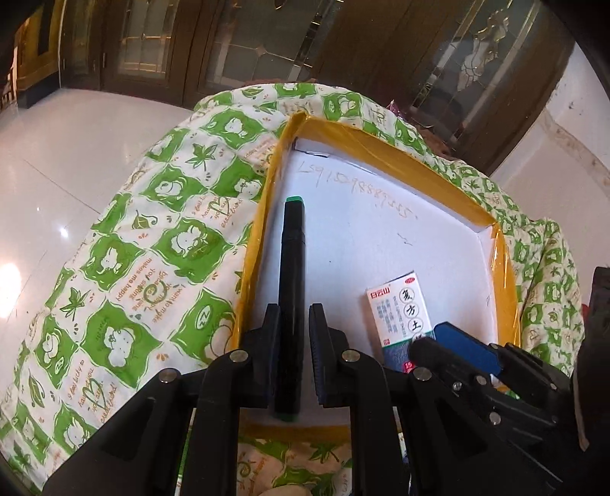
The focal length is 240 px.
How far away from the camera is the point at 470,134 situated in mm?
763

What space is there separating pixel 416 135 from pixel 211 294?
283 millimetres

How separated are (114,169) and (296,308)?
1045 mm

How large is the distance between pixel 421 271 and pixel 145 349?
226mm

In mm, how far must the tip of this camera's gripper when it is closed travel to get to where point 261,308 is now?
18

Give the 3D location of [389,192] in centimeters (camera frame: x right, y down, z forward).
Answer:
(10.2, -6.2, 23.0)

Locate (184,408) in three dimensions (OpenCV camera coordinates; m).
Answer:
(-0.037, 0.053, 0.060)

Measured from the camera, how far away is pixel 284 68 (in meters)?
0.832

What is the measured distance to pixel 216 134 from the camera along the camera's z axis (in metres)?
0.171

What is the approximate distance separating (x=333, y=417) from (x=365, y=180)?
0.681ft

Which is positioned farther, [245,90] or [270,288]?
[245,90]

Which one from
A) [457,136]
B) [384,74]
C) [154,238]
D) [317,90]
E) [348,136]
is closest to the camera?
[154,238]

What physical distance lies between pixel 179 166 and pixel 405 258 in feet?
0.699

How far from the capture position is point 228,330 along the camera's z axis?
11.6 cm

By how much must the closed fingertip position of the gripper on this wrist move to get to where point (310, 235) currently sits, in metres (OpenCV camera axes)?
(0.013, -0.046, 0.040)

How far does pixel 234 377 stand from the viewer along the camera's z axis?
67 mm

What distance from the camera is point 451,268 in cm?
22.2

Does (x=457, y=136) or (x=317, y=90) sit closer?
(x=317, y=90)

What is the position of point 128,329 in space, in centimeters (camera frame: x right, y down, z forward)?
(-9.0, 4.3, 10.0)

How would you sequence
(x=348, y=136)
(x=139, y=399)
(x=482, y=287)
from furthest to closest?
(x=482, y=287) → (x=348, y=136) → (x=139, y=399)

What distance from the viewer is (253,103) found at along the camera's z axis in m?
0.221

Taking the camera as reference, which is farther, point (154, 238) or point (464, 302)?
point (464, 302)

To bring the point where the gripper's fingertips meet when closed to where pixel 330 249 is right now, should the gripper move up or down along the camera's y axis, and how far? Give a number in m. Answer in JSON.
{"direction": "up", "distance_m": 0.036}

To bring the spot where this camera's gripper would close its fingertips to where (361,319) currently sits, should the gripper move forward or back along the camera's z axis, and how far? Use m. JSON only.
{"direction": "forward", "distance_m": 0.026}

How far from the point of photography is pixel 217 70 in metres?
0.880

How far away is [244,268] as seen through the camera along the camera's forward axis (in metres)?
0.110

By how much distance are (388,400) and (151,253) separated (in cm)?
14.6
